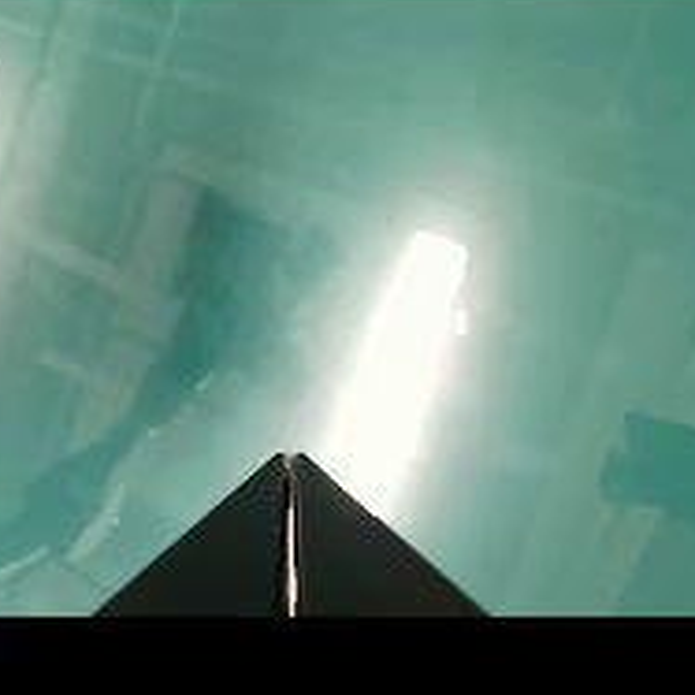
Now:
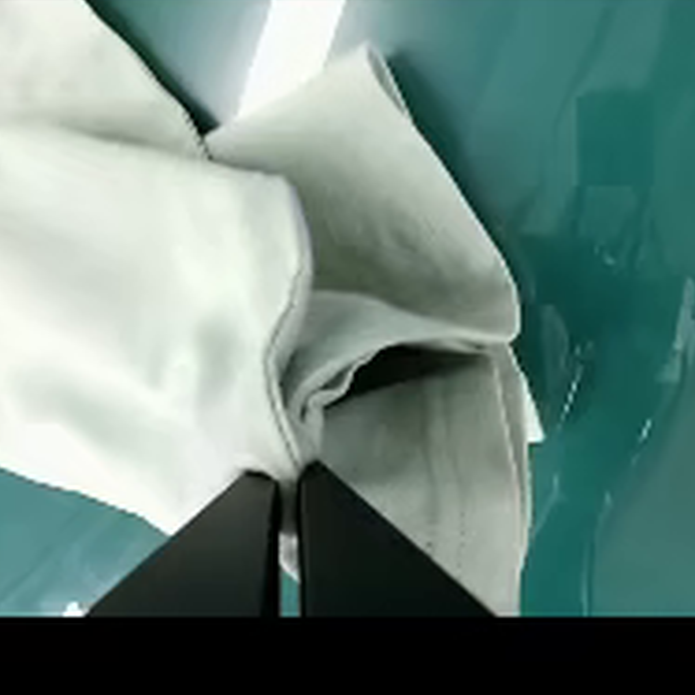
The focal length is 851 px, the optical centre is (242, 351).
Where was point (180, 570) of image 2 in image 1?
on the gripper
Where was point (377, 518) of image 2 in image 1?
on the gripper
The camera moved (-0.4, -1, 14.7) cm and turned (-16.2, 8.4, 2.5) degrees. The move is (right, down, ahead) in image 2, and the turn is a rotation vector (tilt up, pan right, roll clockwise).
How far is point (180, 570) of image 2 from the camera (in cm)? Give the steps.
Same point in image 1: it moves with the camera, so can't triangulate
Depth by eye ≈ 11.6 cm
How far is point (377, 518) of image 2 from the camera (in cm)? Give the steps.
Same point in image 1: it moves with the camera, so can't triangulate
Depth by eye ≈ 13.5 cm
